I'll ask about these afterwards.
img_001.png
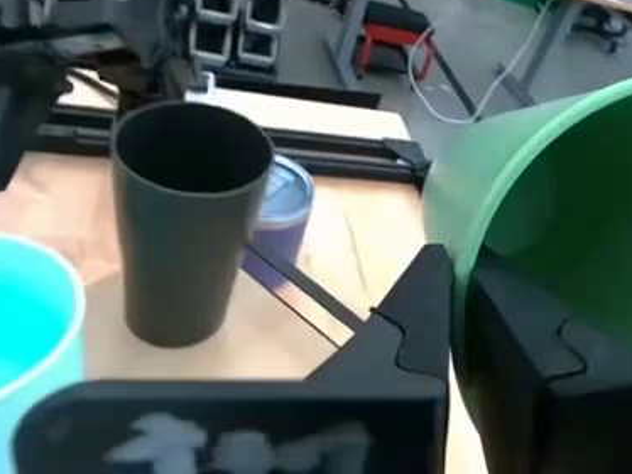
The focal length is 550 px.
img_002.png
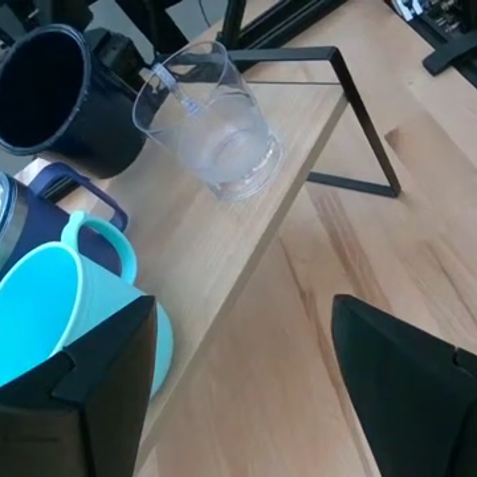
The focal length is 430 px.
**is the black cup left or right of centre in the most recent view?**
left

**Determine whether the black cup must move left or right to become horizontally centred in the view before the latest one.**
right

